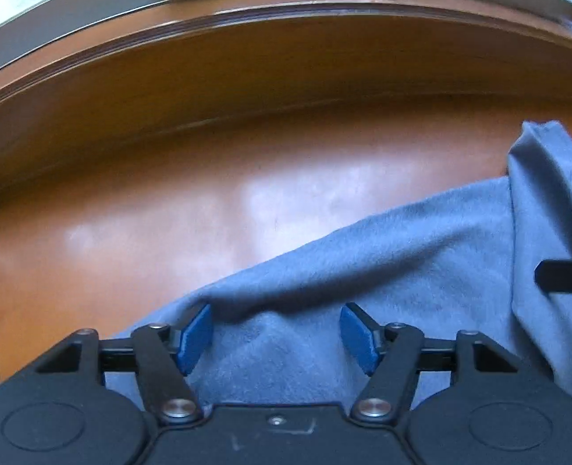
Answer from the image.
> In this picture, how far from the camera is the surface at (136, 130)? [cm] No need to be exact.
24
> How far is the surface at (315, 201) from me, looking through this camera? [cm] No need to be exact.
19
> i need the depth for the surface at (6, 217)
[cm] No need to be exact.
19
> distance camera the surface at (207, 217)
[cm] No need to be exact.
19
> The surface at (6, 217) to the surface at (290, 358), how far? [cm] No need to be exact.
24
